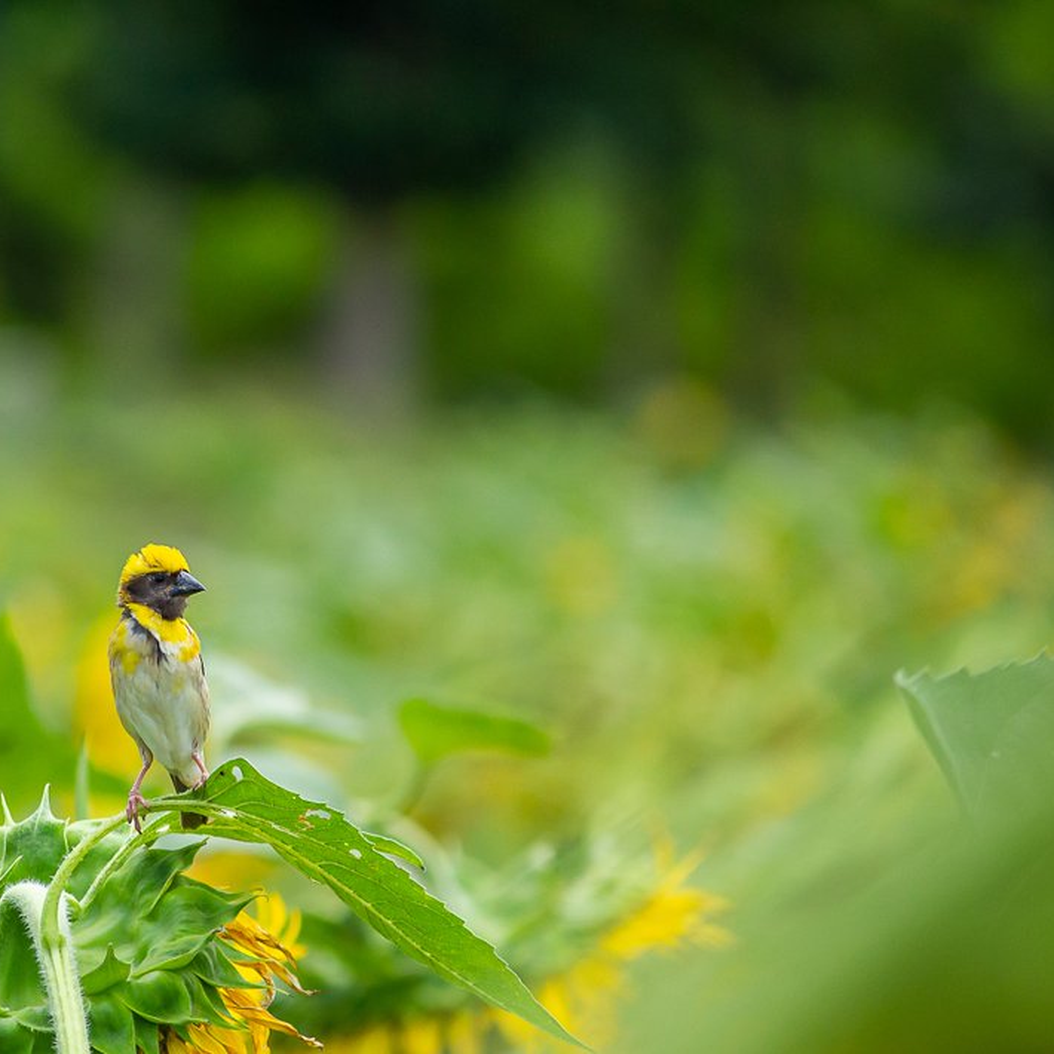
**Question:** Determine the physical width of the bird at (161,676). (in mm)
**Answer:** 43 mm

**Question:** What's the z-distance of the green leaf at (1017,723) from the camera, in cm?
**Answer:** 101.8 cm

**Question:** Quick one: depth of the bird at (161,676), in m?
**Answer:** 1.246 m

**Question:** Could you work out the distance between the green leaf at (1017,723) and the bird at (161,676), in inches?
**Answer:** 16.2 in

